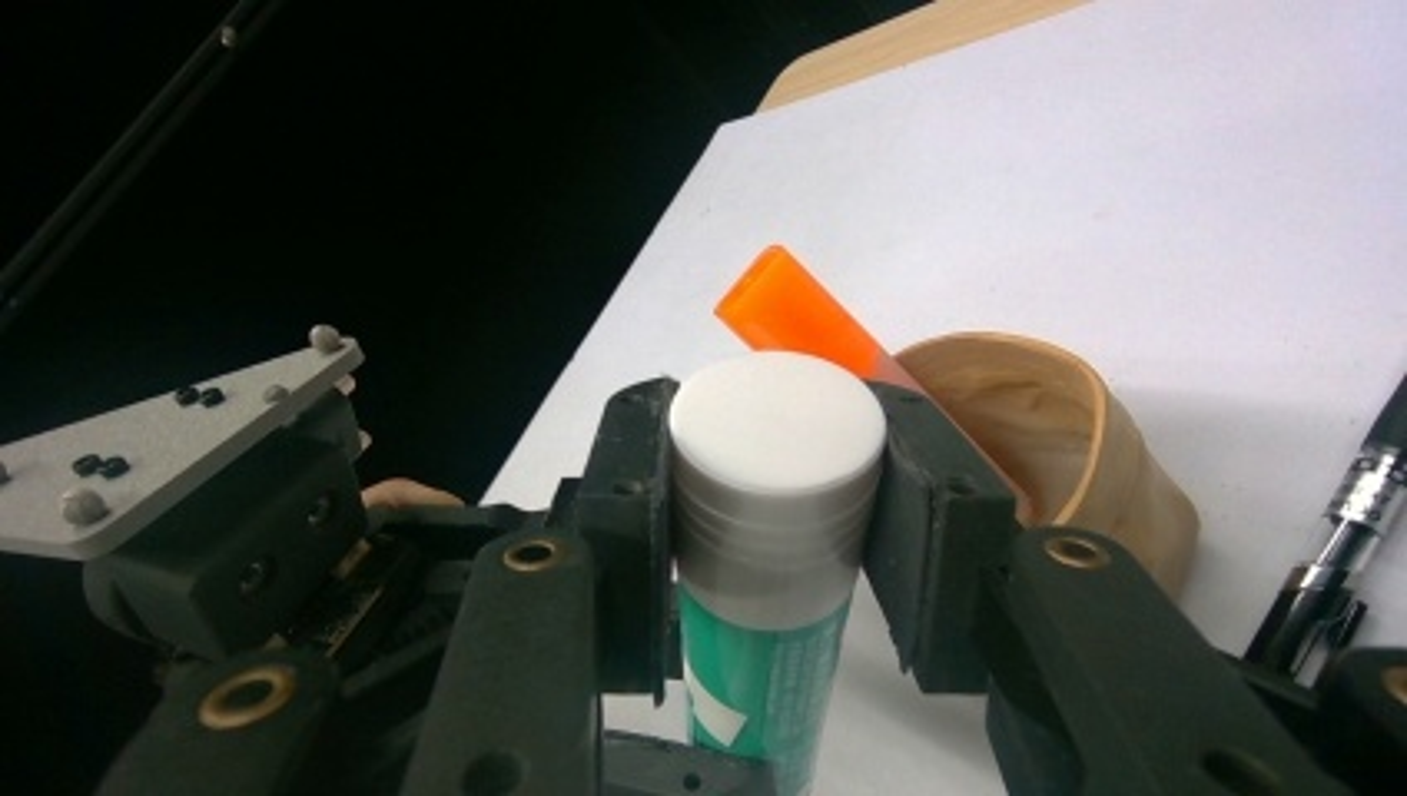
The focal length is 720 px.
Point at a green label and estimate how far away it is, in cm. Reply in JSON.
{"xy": [758, 671], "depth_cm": 11.0}
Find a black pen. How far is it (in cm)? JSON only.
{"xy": [1315, 608], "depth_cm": 16.5}
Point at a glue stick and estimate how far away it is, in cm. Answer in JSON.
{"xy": [774, 412], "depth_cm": 9.2}
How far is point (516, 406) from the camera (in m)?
1.296
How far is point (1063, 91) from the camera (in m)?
0.336
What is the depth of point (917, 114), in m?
0.415
